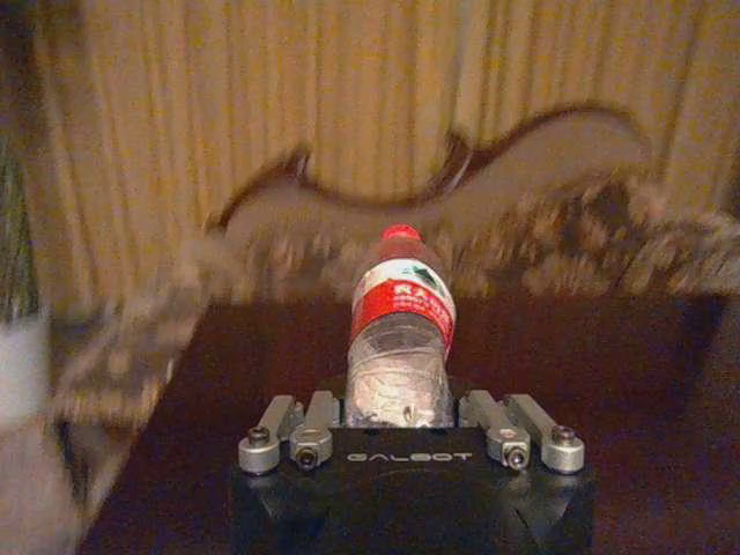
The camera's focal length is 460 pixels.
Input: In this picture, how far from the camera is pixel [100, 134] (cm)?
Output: It's about 191.5 centimetres away.
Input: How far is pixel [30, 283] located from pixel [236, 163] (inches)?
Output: 36.8 inches or so.
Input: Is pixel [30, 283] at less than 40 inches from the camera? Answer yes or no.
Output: no
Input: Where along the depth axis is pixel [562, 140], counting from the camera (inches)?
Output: 65.3 inches or so.
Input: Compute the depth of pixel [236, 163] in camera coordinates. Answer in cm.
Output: About 205.7 centimetres from the camera.
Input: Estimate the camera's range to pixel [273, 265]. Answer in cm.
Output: The camera is 137.4 centimetres from pixel [273, 265].
